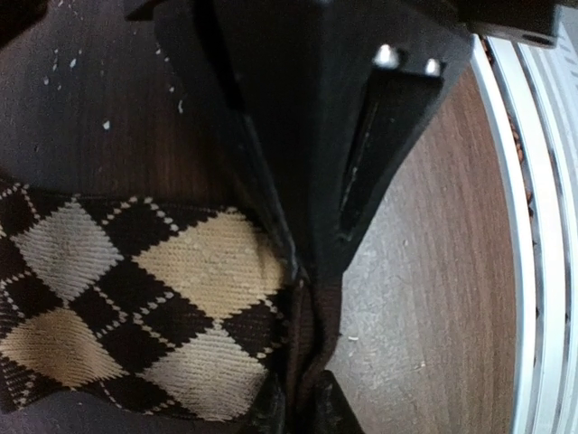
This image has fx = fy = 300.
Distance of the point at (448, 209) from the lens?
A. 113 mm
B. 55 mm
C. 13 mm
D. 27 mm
A
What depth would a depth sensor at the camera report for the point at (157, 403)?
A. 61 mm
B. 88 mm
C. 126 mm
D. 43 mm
B
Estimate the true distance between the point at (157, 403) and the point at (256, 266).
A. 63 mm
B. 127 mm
A
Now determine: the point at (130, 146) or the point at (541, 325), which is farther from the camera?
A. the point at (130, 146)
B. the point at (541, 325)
B
